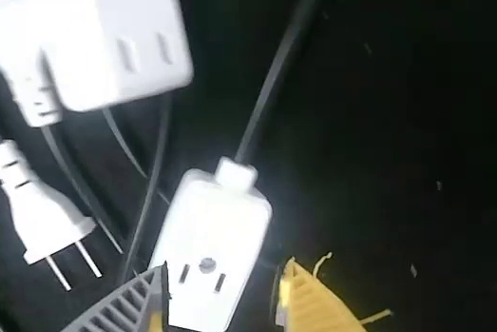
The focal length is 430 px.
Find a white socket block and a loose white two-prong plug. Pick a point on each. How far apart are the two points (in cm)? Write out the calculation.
White socket block: pixel (209, 229), depth ≈ 13.0 cm
Loose white two-prong plug: pixel (38, 210), depth ≈ 13.9 cm
Offset across the image ≈ 5.5 cm
Depth offset = 13.9 − 13.0 = 0.9 cm
Distance = √(offset across the image² + depth offset²) = √(5.5² + 0.9²) = 5.6 cm
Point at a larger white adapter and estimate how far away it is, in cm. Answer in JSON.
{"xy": [86, 45], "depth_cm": 9.7}
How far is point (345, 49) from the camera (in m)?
0.132
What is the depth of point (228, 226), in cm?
13.1
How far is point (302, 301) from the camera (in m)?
0.113
